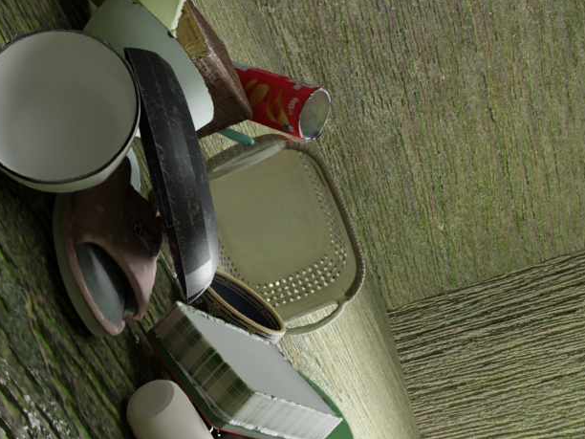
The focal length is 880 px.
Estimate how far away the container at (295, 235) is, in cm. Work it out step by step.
Edges: (241, 144), (322, 328)
True size ≈ 25.7 cm
Size in the image = √((322 − 241)² + (328 − 144)²) = 201 px
Distance from the camera = focal length × true size / size in the image = 880 × 25.7 / 201 = 112.5 cm
